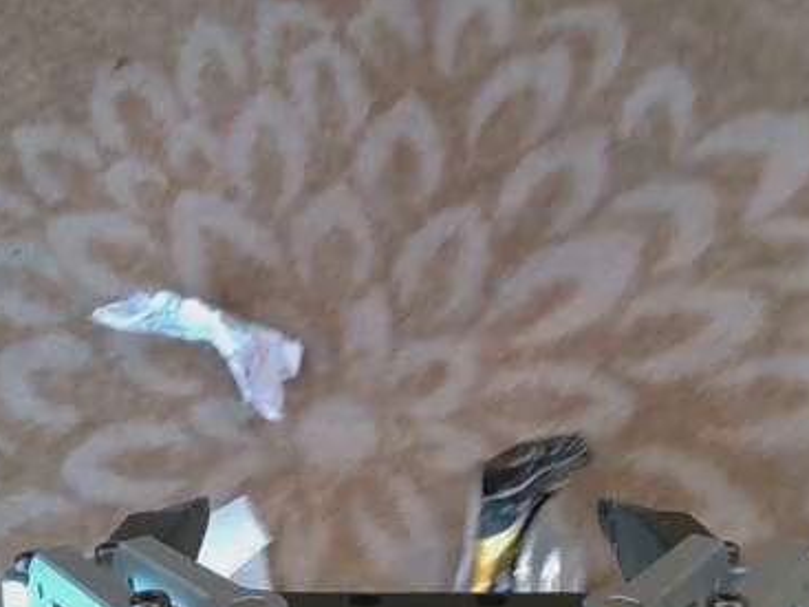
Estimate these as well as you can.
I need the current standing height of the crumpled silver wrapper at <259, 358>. 0.021 m.
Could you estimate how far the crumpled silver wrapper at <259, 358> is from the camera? 0.349 m.
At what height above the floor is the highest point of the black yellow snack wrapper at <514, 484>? 0.055 m.
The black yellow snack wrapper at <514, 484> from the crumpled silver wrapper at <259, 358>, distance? 0.123 m.
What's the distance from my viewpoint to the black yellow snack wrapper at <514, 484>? 0.273 m.
